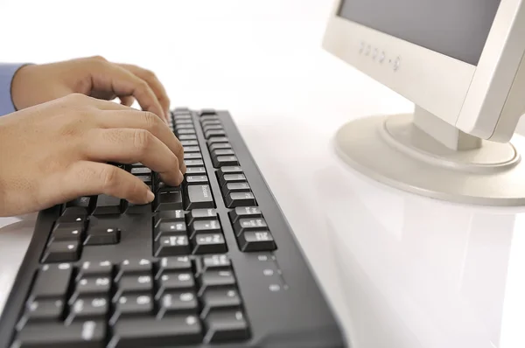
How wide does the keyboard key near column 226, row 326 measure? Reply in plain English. Close to 1.9 centimeters.
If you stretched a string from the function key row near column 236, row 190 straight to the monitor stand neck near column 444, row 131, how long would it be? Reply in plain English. My estimate is 21.0 centimeters.
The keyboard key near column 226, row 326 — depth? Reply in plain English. About 39.6 centimeters from the camera.
